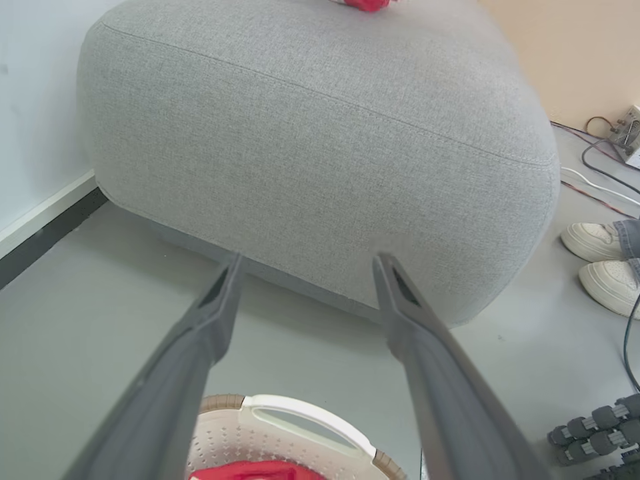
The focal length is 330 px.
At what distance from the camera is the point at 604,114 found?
4.051 ft

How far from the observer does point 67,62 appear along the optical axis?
383 mm

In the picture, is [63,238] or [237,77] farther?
[63,238]

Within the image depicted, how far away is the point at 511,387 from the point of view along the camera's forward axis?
0.477 m

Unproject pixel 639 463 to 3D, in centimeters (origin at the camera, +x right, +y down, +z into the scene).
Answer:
(32.5, 22.8, 32.5)

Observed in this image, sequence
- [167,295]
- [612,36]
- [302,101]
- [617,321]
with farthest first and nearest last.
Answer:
[612,36]
[617,321]
[167,295]
[302,101]

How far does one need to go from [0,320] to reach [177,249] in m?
0.229

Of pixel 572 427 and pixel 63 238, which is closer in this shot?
pixel 572 427

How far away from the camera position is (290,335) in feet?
1.463

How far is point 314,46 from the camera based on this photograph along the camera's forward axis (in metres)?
0.309

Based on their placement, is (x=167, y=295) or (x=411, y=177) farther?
(x=167, y=295)

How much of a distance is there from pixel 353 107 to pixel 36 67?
14.85 inches

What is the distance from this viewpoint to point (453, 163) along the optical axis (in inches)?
11.33

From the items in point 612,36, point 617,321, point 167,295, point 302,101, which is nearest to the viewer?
point 302,101

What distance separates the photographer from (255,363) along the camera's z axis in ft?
1.335

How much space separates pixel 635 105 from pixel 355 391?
1.538 metres

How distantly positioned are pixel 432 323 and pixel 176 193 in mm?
345

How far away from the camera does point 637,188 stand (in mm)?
1033

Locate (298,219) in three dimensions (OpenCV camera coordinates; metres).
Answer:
(-0.023, -0.022, 0.338)

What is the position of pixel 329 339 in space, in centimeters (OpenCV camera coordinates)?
(1.2, 13.8, 45.7)

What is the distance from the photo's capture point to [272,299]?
48.0cm

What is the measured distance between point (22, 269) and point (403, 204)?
19.68 inches

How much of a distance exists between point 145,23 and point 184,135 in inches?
4.58
